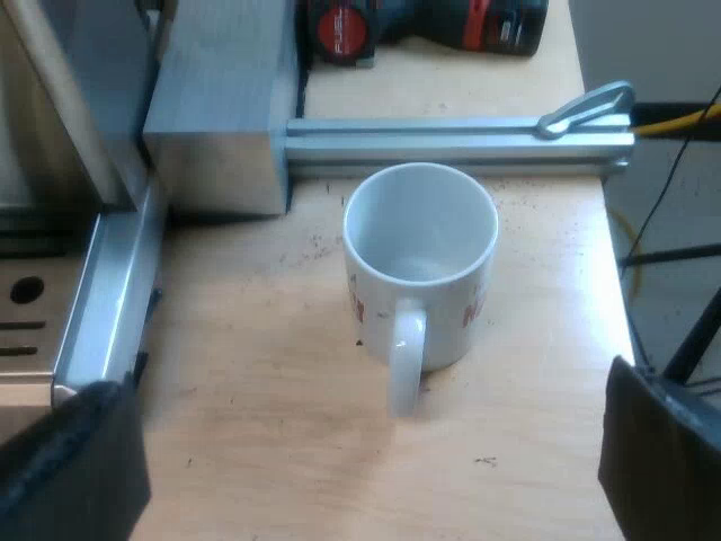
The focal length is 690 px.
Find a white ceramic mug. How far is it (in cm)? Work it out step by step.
Pixel: (423, 224)
Edges: (411, 164), (439, 369)
Size in the image = sqrt((439 - 411)**2 + (369 - 164)**2) = 207 px
Physical size ~ 12.2 cm
Depth = focal length * physical size / size in the image = 690 * 12.2 / 207 = 40.7 cm
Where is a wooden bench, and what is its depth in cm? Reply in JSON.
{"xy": [259, 428], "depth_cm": 39.7}
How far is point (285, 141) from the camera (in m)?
0.48
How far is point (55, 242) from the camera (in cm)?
40.6
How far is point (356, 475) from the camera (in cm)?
37.9
